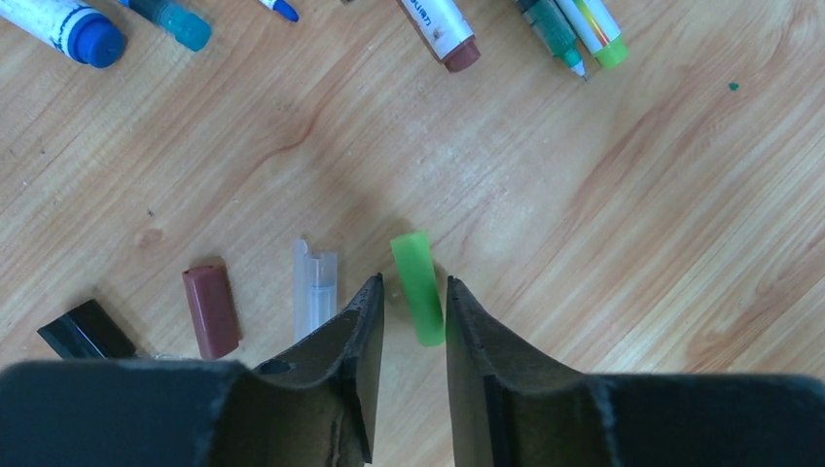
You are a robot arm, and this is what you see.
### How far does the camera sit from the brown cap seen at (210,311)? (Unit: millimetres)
139 mm

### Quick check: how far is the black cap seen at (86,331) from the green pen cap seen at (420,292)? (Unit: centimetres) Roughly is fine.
11 cm

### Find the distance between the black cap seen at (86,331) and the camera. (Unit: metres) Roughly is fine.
0.13 m

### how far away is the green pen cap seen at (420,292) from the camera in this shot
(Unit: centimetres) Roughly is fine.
15 cm

